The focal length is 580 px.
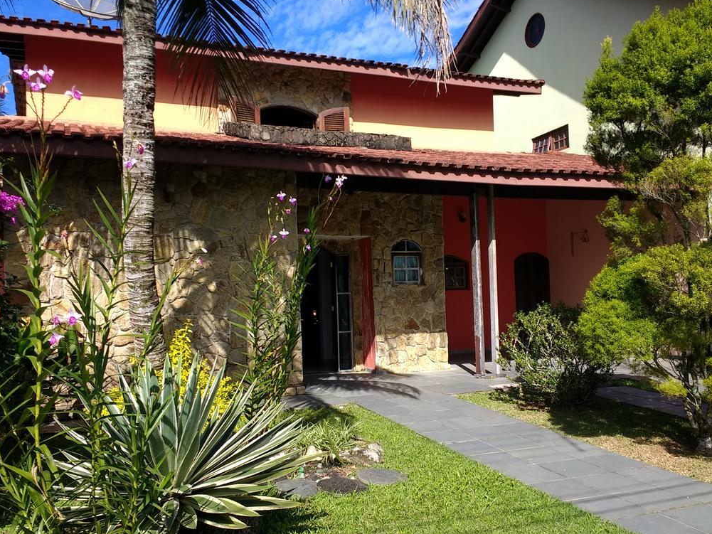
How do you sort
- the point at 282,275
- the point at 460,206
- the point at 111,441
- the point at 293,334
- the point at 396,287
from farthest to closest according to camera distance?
the point at 460,206 → the point at 396,287 → the point at 282,275 → the point at 293,334 → the point at 111,441

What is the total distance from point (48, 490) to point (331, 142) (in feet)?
26.6

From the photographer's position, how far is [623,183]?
630 cm

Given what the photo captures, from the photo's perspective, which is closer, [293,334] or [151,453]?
[151,453]

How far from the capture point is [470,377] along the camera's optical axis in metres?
9.94

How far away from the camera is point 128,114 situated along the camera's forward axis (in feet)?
16.7

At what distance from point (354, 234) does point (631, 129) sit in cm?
548

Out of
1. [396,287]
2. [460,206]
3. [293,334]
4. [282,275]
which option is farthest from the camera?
[460,206]

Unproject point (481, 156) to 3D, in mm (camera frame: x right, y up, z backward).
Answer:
(2295, 2018, -10644)

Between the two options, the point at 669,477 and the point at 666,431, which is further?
the point at 666,431

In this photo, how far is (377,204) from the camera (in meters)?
10.9

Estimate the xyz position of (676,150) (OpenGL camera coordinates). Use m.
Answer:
(3.20, 1.17, -5.85)

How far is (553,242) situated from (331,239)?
617 cm

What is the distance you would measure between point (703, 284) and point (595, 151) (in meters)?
1.98

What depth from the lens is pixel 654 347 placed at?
5.63m

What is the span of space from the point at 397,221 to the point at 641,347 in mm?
6081

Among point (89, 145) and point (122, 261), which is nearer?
point (122, 261)

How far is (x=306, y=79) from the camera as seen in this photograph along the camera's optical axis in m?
11.1

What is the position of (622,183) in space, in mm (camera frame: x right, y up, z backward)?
(2904, 911, -6346)

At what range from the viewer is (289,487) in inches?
182

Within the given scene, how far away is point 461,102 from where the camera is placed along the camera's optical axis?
486 inches

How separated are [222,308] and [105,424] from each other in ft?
16.6

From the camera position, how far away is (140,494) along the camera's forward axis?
296 centimetres
